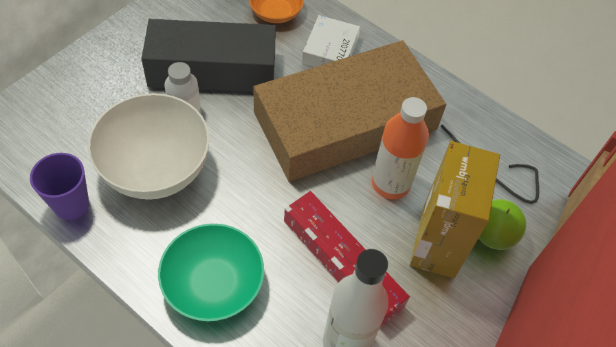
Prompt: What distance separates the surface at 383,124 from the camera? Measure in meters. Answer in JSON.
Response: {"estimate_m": 0.948}

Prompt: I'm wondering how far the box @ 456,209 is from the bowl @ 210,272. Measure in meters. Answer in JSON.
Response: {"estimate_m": 0.324}

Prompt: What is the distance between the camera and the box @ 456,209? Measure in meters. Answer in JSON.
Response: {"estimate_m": 0.768}

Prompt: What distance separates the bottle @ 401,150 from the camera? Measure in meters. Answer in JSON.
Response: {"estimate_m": 0.858}

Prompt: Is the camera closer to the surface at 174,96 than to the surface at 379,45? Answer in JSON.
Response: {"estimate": true}

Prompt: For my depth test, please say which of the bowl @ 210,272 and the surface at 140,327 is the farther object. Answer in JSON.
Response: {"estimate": "surface at 140,327"}

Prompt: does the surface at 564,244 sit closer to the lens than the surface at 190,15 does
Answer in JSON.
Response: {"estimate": true}

